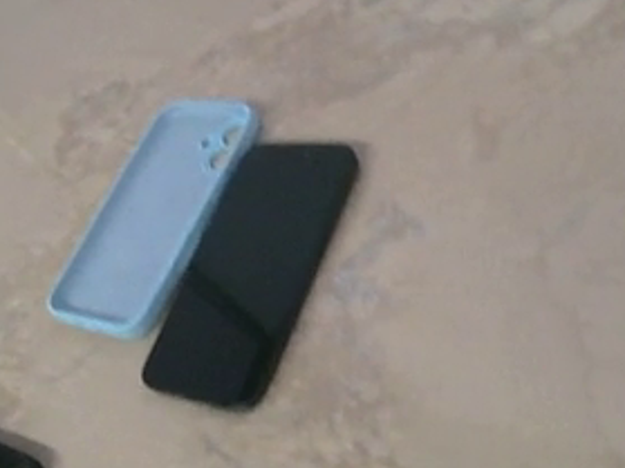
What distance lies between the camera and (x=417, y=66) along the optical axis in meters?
0.473

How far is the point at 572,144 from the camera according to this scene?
0.400 meters

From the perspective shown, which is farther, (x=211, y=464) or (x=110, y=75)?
(x=110, y=75)

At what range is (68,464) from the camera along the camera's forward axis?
418 millimetres

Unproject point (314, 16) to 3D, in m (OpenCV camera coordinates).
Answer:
(0.000, -0.130, 0.536)

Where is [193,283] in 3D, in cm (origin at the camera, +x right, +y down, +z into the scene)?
(-6.1, 2.5, 44.3)

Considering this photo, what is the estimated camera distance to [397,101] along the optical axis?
0.463 meters

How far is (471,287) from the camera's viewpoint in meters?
0.379

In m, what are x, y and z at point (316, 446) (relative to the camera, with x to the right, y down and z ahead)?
(0.001, 0.089, 0.367)

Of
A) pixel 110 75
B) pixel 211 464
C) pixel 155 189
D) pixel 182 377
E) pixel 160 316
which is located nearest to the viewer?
pixel 211 464

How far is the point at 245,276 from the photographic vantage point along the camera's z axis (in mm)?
430

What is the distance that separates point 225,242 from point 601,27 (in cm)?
21.0

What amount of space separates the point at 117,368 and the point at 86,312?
1.76 inches

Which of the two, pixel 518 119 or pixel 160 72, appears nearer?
pixel 518 119

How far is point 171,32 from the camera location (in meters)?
0.596

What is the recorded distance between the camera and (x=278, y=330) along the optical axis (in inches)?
15.83

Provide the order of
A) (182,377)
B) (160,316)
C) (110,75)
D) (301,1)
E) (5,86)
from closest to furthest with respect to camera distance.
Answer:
(182,377) → (160,316) → (301,1) → (110,75) → (5,86)

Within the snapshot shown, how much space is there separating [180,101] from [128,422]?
0.208m

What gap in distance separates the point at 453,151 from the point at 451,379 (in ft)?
0.397

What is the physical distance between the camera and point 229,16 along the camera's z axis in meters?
0.576

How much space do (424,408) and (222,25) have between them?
317 millimetres

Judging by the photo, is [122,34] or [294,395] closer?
[294,395]

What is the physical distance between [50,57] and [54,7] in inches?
2.53
